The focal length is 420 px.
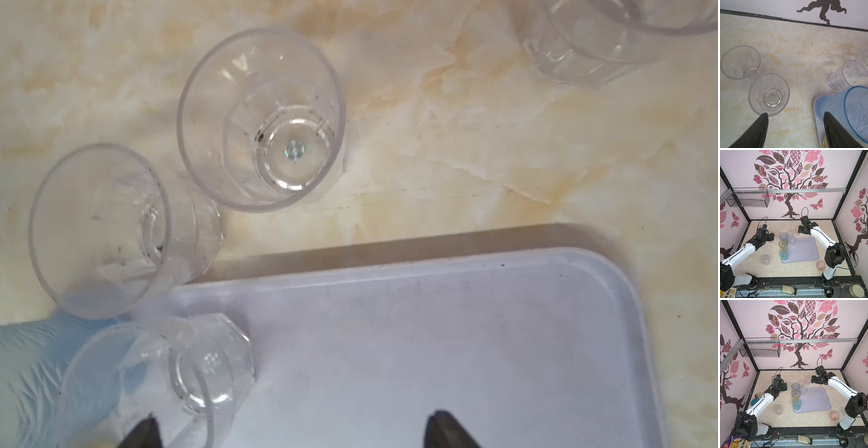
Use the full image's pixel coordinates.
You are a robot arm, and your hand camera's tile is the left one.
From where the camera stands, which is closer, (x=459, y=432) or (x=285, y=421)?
(x=459, y=432)

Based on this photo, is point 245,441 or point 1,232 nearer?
point 245,441

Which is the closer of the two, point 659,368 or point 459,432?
point 459,432

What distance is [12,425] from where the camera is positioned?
169 millimetres

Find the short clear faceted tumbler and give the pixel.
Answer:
(210, 372)

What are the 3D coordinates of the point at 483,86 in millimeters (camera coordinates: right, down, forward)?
(75, -81, 273)

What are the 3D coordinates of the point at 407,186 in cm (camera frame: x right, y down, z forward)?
(2.8, -2.4, 27.4)

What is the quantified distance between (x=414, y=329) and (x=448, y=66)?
0.156 m

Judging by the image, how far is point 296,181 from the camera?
27.8 cm

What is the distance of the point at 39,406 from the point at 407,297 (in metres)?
0.204

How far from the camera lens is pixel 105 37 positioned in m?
0.295

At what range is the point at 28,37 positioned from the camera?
0.300 m

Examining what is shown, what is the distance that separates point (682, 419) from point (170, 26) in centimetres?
39.0

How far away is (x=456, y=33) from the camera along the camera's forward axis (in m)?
0.275

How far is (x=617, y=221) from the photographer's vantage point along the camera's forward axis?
0.869 ft

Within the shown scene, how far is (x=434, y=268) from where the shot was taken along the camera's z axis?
0.266m

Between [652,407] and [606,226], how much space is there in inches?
3.52

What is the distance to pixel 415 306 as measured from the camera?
10.56 inches
